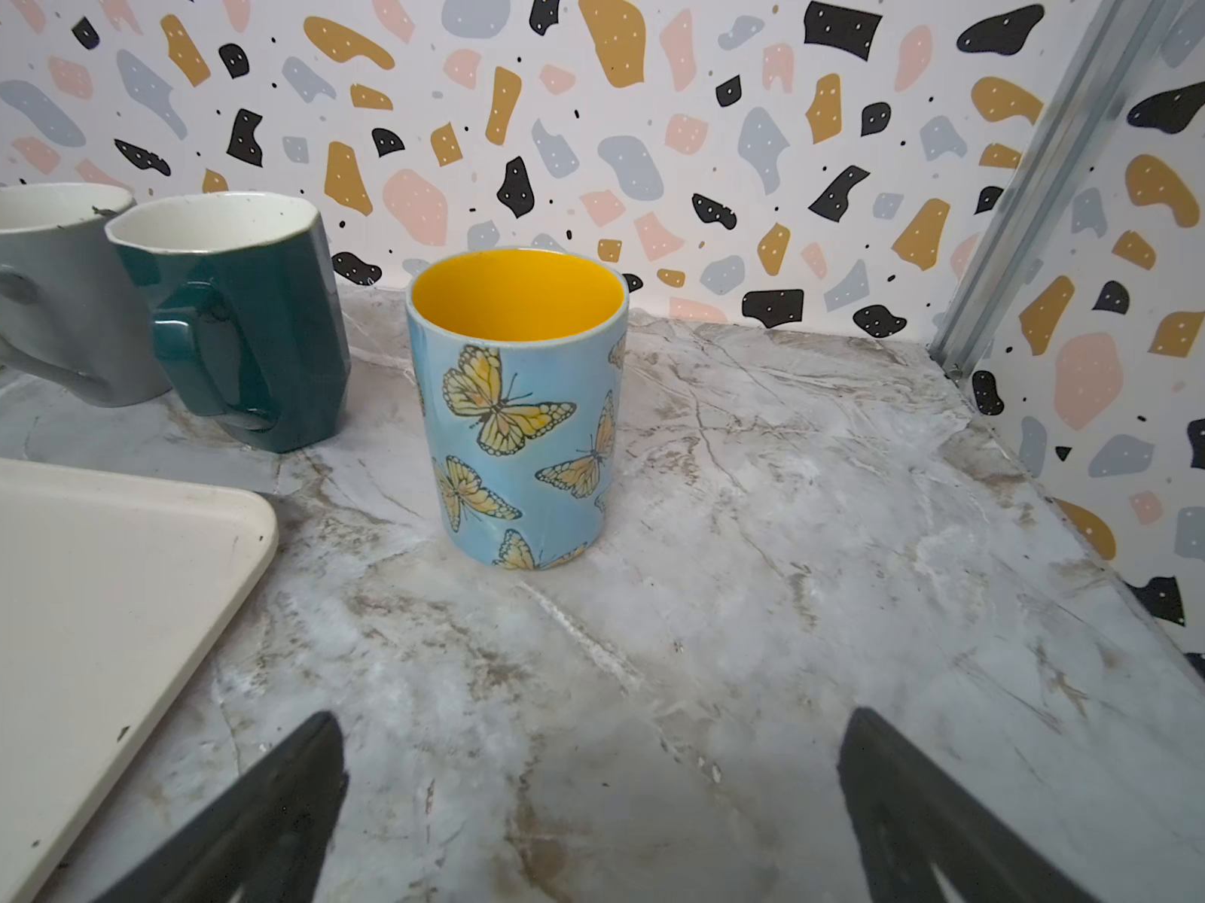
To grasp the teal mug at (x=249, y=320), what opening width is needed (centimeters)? Close to 8.6 cm.
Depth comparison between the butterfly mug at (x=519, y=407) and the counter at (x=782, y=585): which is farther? The counter is deeper.
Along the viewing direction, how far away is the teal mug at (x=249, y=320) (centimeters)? Estimated at 23.2 cm.
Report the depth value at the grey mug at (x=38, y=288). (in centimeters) About 25.3 cm from the camera.
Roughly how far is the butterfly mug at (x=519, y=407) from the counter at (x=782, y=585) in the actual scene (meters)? They're about 0.153 m apart.
